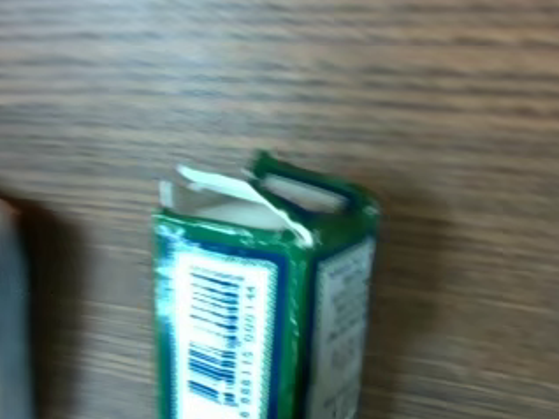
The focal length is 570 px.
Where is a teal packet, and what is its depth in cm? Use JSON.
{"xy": [266, 238], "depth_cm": 8.8}
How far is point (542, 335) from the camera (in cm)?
10.7
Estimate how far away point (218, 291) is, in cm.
9.2
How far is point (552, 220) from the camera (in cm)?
10.2
